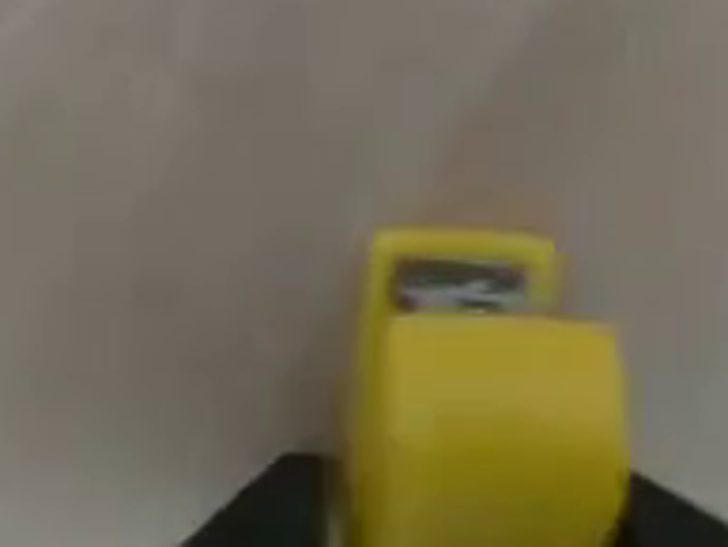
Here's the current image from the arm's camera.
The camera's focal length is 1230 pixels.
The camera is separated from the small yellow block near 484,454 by 0.09 metres.
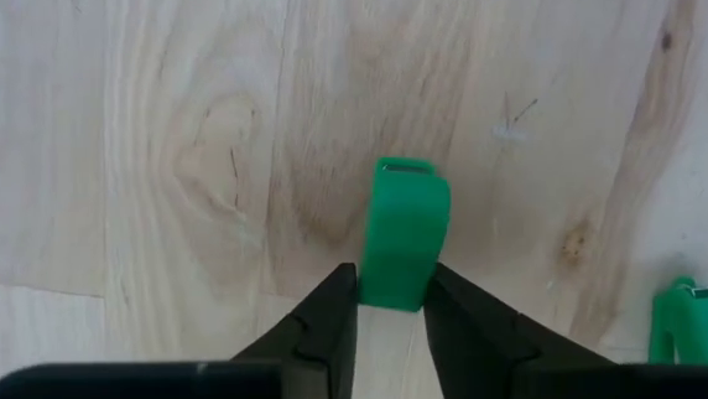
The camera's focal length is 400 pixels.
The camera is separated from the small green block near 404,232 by 0.09 metres.
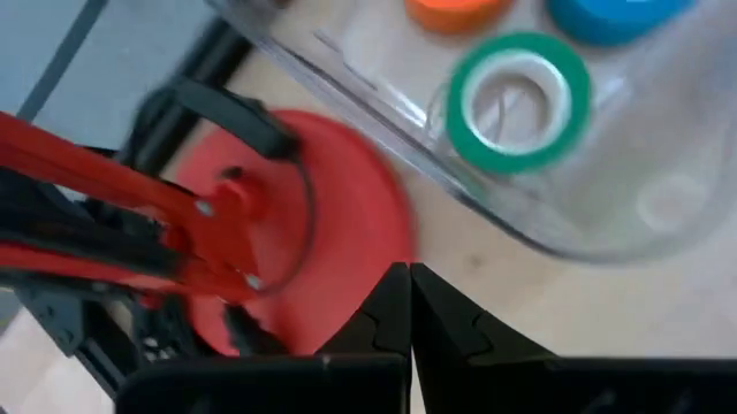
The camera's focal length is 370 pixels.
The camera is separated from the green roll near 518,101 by 0.17 metres.
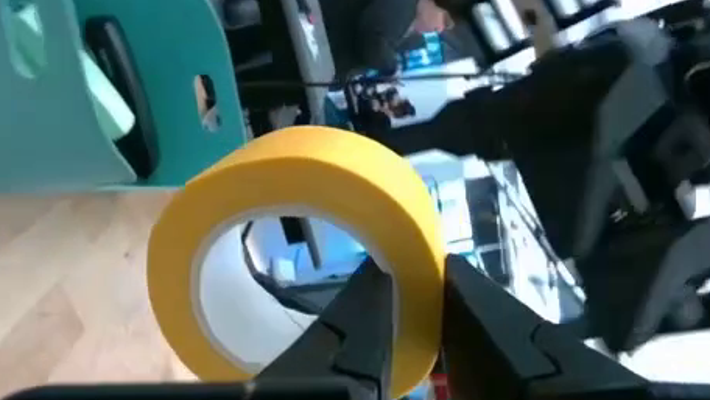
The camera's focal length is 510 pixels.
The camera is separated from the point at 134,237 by 0.50 metres.
